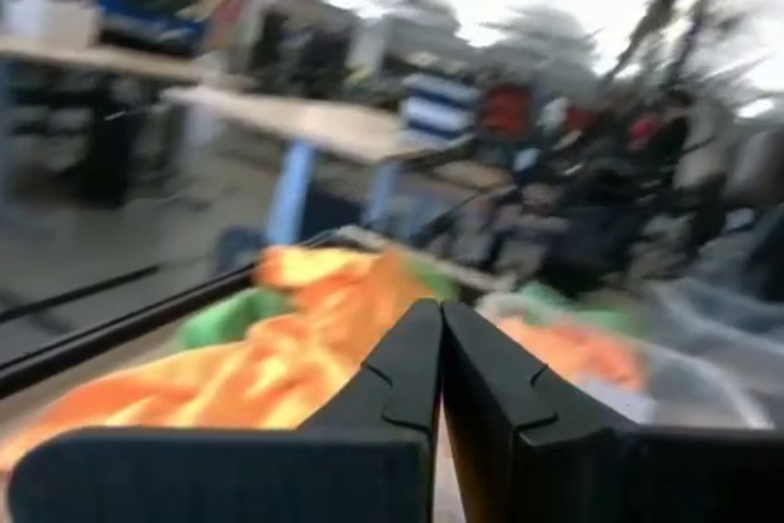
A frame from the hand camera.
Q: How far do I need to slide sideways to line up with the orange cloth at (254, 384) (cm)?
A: Around 12.3 cm to the left.
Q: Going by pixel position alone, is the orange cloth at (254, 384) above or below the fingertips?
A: In the photo, the orange cloth at (254, 384) is below the fingertips.
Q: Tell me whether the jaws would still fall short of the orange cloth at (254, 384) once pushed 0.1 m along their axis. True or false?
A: True
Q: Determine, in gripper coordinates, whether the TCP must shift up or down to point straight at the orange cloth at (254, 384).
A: Move down.
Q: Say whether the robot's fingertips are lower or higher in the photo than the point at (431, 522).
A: The robot's fingertips are higher in the photo.
